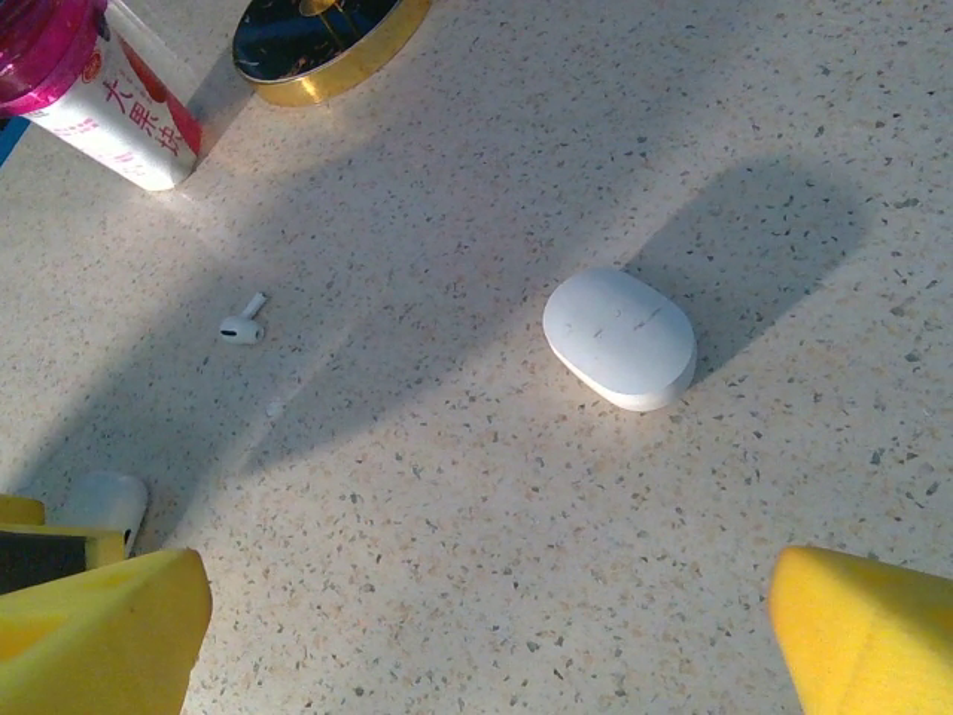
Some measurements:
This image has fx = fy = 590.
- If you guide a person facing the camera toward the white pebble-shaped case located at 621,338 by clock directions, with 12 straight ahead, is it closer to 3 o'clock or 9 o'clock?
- 9 o'clock
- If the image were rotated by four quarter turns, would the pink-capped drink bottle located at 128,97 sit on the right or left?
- left
